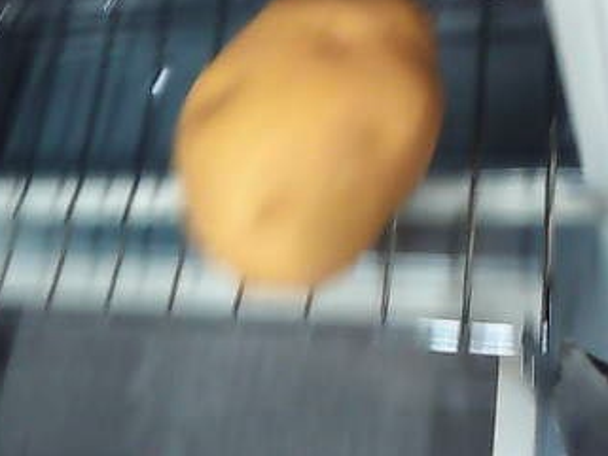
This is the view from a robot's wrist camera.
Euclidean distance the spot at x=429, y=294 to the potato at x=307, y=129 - 13.9 cm.
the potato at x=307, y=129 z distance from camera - 19.4 cm.
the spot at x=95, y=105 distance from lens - 38.5 cm.
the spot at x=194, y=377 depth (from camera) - 33.8 cm.
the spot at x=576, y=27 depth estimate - 16.1 cm.
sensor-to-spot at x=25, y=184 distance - 32.6 cm.
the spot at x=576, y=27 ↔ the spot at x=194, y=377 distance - 22.2 cm.
